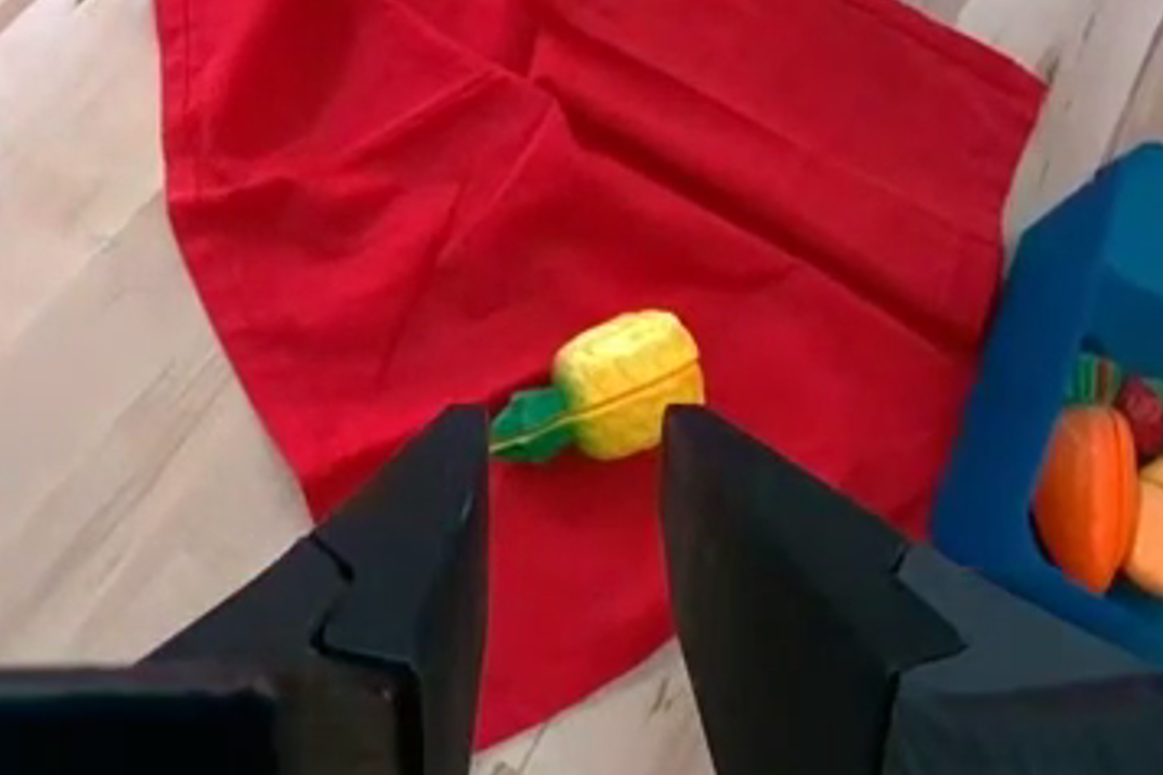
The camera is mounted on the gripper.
width of the yellow fruit at pixel (630, 376): 1.9in.
